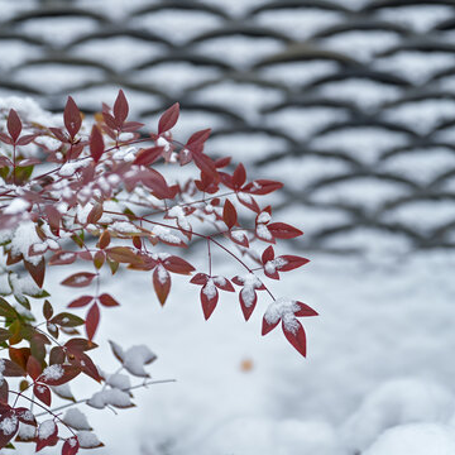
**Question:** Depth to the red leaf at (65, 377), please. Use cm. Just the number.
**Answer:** 79.9

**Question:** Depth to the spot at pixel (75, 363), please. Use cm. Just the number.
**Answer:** 80.5

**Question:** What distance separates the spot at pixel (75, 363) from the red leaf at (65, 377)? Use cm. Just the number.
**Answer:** 1.5

